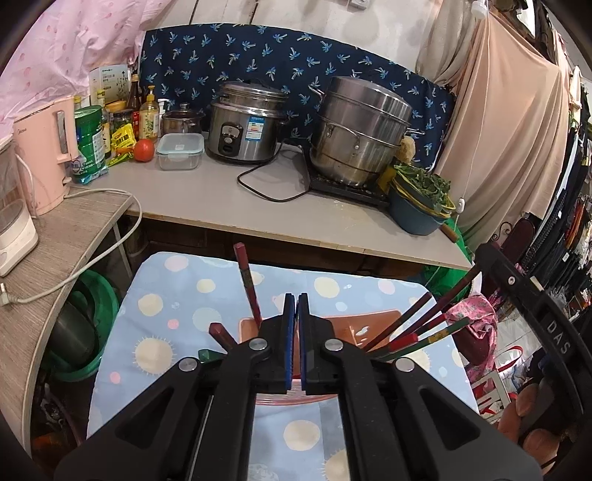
Could you tell me how far apart the point at 440,83 and the point at 418,172 really are? Use centimetres. 63.4 cm
Say which is more distant from the camera: the point at 135,262 or the point at 154,316. the point at 135,262
The point at 440,83 or the point at 389,108, farther from camera? the point at 440,83
From where the camera stands, is the point at 129,292 or the point at 418,172 closer? the point at 129,292
I'm wondering how far the point at 135,262 is from the point at 336,231. Use centimetres. 60.3 cm
From this vantage point, how far off is the point at 336,231? Use centimetres. 54.9 cm
